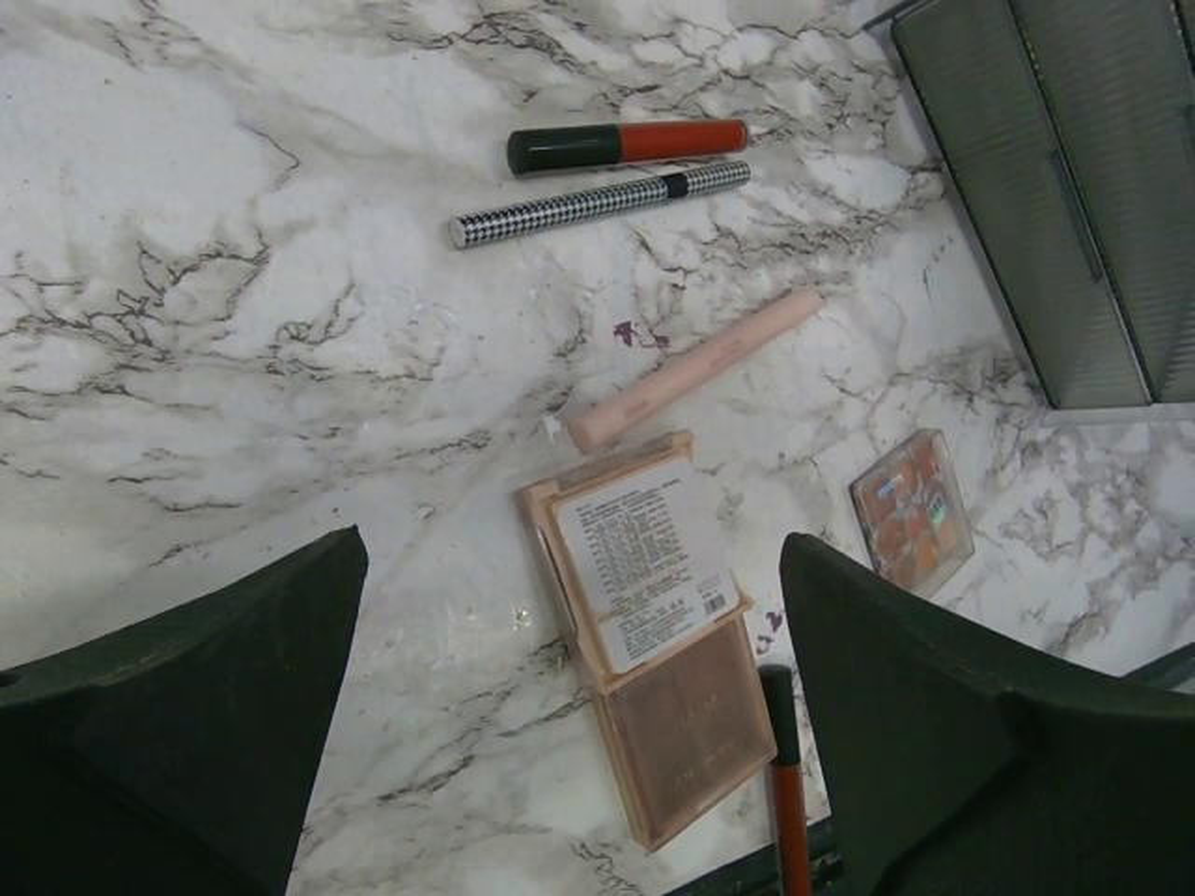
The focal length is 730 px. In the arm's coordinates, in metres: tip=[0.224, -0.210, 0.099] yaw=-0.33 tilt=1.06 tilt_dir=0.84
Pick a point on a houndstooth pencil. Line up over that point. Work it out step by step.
Houndstooth pencil: pixel (520, 219)
Where the gripper would land: (415, 533)
Gap right in the picture ≈ 0.029 m
Gap up in the picture ≈ 0.100 m
Picture right, in the arm's axes = (cos(yaw), sin(yaw)) = (cos(-0.33), sin(-0.33)) = (0.946, -0.324)
Picture up, in the arm's axes = (-sin(yaw), cos(yaw)) = (0.324, 0.946)
Move = gap right * picture right + gap up * picture up = 0.029 * (0.946, -0.324) + 0.100 * (0.324, 0.946) = (0.060, 0.085) m
New position = tip + move = (0.224, -0.210) + (0.060, 0.085) = (0.284, -0.125) m
Distance to move = sqrt(0.060^2 + 0.085^2) = 0.104 m
Lined up before the move (within 0.02 m)? 0.104 >= 0.02, so no
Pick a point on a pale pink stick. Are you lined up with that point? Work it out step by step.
Pale pink stick: pixel (699, 364)
Where the gripper would land: (415, 533)
Gap right in the picture ≈ 0.104 m
Gap up in the picture ≈ 0.060 m
Picture right, in the arm's axes = (cos(yaw), sin(yaw)) = (cos(-0.33), sin(-0.33)) = (0.946, -0.324)
Picture up, in the arm's axes = (-sin(yaw), cos(yaw)) = (0.324, 0.946)
Move = gap right * picture right + gap up * picture up = 0.104 * (0.946, -0.324) + 0.060 * (0.324, 0.946) = (0.118, 0.023) m
New position = tip + move = (0.224, -0.210) + (0.118, 0.023) = (0.342, -0.187) m
Distance to move = sqrt(0.118^2 + 0.023^2) = 0.120 m
Lined up (within 0.02 m)? 0.120 >= 0.02, so no
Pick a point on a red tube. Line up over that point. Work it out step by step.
Red tube: pixel (648, 140)
Where the gripper would land: (415, 533)
Gap right in the picture ≈ 0.076 m
Gap up in the picture ≈ 0.136 m
Picture right, in the arm's axes = (cos(yaw), sin(yaw)) = (cos(-0.33), sin(-0.33)) = (0.946, -0.324)
Picture up, in the arm's axes = (-sin(yaw), cos(yaw)) = (0.324, 0.946)
Move = gap right * picture right + gap up * picture up = 0.076 * (0.946, -0.324) + 0.136 * (0.324, 0.946) = (0.116, 0.104) m
New position = tip + move = (0.224, -0.210) + (0.116, 0.104) = (0.340, -0.106) m
Distance to move = sqrt(0.116^2 + 0.104^2) = 0.156 m
Lined up before the move (within 0.02 m)? 0.156 >= 0.02, so no
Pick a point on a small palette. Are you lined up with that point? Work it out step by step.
Small palette: pixel (906, 499)
Where the gripper would land: (415, 533)
Gap right in the picture ≈ 0.236 m
Gap up in the picture ≈ 0.011 m
Picture right, in the arm's axes = (cos(yaw), sin(yaw)) = (cos(-0.33), sin(-0.33)) = (0.946, -0.324)
Picture up, in the arm's axes = (-sin(yaw), cos(yaw)) = (0.324, 0.946)
Move = gap right * picture right + gap up * picture up = 0.236 * (0.946, -0.324) + 0.011 * (0.324, 0.946) = (0.227, -0.066) m
New position = tip + move = (0.224, -0.210) + (0.227, -0.066) = (0.451, -0.276) m
Distance to move = sqrt(0.227^2 + (-0.066)^2) = 0.236 m
Lined up (within 0.02 m)? 0.236 >= 0.02, so no
